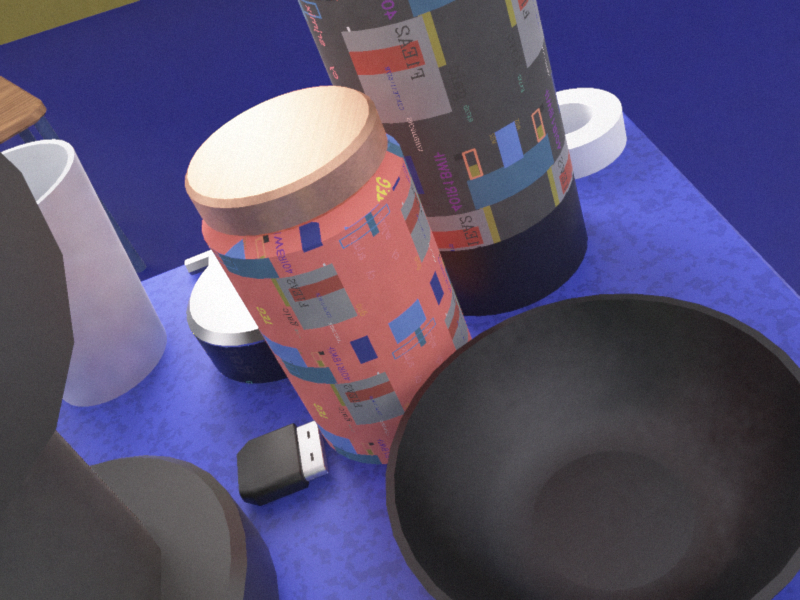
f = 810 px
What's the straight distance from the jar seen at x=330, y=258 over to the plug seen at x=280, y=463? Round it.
12 cm
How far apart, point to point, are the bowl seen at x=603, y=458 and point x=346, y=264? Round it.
12 cm
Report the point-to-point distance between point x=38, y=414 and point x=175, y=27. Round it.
346 cm
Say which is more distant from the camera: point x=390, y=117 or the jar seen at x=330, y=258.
Point x=390, y=117
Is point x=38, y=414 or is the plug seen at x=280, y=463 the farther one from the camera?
The plug seen at x=280, y=463
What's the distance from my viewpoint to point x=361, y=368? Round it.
28 cm
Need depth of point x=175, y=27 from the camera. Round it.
336 cm
